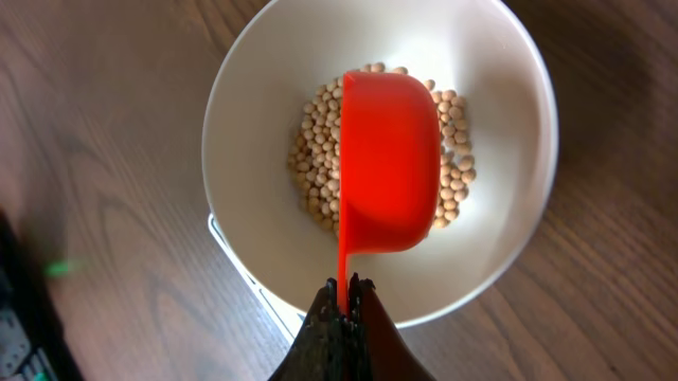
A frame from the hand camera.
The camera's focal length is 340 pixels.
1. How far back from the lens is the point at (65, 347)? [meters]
Roughly 0.402 m.
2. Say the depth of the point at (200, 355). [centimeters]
32.2 cm from the camera.
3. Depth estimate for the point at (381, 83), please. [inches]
The depth is 4.0 in.
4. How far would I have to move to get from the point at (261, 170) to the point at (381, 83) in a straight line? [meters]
That's roughly 0.124 m.
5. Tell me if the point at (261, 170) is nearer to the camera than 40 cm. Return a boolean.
True
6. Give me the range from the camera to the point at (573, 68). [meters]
Looks like 0.206 m.
